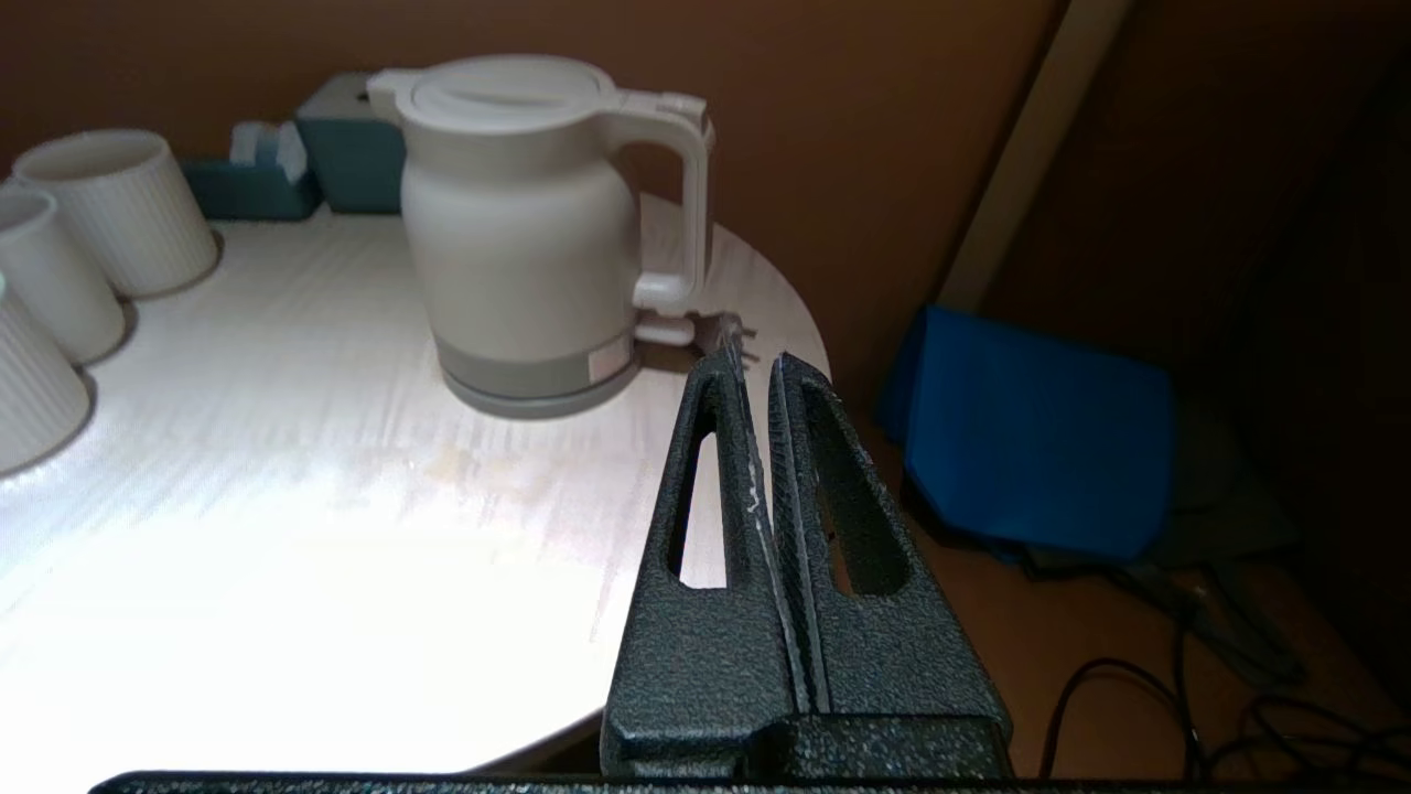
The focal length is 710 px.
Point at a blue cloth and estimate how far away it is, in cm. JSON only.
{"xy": [967, 398], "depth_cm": 72.0}
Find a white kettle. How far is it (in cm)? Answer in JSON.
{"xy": [467, 106], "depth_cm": 33.5}
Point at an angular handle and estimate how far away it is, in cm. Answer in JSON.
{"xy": [664, 119], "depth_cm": 34.5}
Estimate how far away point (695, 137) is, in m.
0.349
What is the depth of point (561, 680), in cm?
31.0
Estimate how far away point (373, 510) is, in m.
0.363
